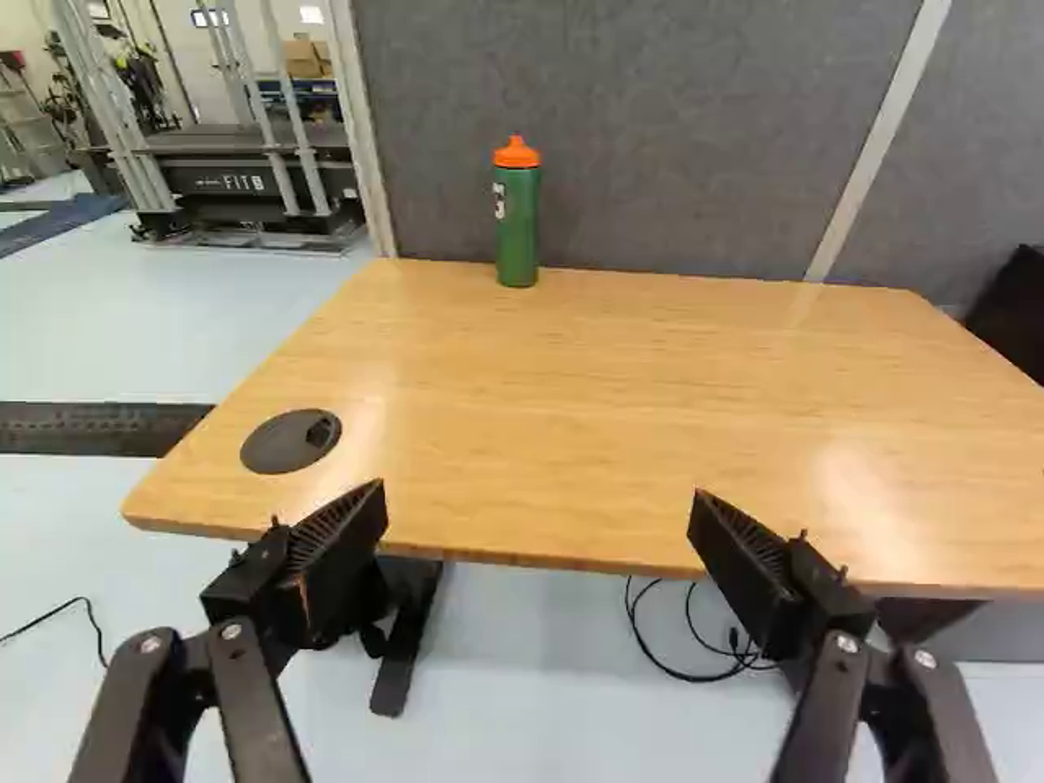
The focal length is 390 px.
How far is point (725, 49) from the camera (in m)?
0.567
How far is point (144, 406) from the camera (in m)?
1.445
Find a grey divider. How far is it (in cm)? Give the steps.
Location: (697, 126)
Endpoints: (377, 139), (863, 139)
Size in the image = 863 - 377 = 486 px
Real size: about 81.1 cm
Distance from the camera = focal length * real size / size in the image = 390 * 81.1 / 486 = 65.1 cm
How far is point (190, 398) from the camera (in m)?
1.497
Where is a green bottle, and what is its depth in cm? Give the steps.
Location: (516, 186)
Endpoints: (495, 211), (535, 211)
Size in the image = 535 - 495 = 40 px
Real size: about 6.5 cm
Distance from the camera = focal length * real size / size in the image = 390 * 6.5 / 40 = 63.4 cm
